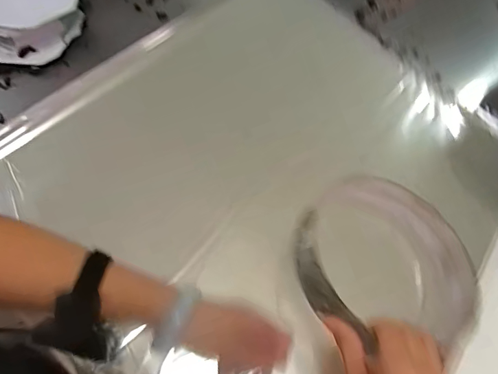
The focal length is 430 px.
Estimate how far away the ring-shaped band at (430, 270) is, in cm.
43.4
